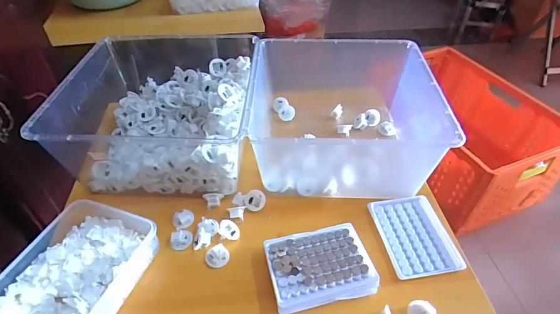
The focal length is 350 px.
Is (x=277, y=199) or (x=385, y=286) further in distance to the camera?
(x=277, y=199)

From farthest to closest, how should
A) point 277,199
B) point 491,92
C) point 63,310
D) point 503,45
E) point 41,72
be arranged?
point 503,45
point 491,92
point 41,72
point 277,199
point 63,310

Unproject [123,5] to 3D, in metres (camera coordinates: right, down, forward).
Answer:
(-0.445, -0.432, 1.004)

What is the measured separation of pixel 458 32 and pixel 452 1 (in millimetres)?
294

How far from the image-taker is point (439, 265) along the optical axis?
0.48 meters

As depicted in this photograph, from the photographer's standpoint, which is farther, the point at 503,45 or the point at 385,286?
the point at 503,45

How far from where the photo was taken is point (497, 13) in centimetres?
169.0

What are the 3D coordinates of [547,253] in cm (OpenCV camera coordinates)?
(85.7, 30.8, 113.1)

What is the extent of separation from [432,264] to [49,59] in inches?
34.61

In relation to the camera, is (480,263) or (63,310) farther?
(480,263)

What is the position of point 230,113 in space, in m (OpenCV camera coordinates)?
(-0.080, -0.071, 0.571)

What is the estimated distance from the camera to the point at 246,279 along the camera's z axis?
47.9cm

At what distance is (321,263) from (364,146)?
24.9cm

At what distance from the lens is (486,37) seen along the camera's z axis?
68.92 inches

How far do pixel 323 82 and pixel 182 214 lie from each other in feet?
2.20

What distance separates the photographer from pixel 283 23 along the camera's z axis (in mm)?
1302

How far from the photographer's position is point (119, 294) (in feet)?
1.46

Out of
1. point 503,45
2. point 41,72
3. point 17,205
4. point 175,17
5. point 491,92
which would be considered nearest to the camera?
point 17,205

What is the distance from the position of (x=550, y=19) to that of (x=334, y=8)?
1.20 metres

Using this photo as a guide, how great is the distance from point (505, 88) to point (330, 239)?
0.91 metres

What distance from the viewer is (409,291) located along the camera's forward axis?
464 mm

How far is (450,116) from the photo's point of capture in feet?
1.65

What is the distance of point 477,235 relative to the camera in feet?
3.28
